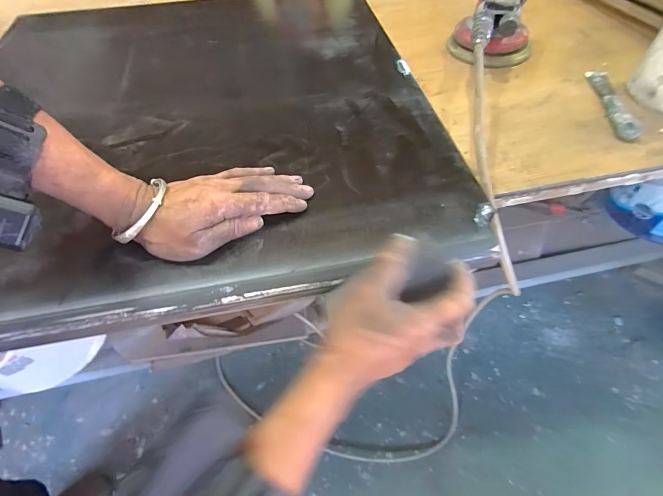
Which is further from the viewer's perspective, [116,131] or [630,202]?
[630,202]

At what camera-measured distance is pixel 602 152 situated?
37.0 centimetres

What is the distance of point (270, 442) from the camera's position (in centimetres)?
21.0

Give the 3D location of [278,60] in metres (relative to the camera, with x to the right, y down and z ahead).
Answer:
(-0.073, -0.259, 0.474)

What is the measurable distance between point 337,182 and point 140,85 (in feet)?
0.99

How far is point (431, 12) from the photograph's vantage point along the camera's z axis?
22.76 inches

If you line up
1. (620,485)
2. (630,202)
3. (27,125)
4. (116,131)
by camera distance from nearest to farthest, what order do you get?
(27,125) < (116,131) < (620,485) < (630,202)

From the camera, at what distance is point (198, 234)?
10.64 inches

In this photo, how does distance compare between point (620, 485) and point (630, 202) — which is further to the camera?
point (630, 202)

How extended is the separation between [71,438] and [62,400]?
0.12 meters

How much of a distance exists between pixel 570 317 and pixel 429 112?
984 millimetres

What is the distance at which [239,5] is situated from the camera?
58.4cm

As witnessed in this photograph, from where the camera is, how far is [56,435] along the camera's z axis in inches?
36.08

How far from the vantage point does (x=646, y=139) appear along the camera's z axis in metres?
0.38

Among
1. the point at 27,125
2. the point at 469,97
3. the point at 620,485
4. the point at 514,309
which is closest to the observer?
the point at 27,125

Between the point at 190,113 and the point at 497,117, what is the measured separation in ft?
1.20

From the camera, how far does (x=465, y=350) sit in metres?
1.00

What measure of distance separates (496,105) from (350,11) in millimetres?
300

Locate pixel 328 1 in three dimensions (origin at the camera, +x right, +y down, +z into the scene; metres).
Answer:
(-0.005, -0.421, 0.586)

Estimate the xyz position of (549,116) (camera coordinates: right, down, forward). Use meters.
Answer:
(0.257, -0.155, 0.406)

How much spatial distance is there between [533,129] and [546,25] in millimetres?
288

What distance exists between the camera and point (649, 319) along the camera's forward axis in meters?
1.04

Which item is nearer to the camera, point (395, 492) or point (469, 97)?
point (469, 97)
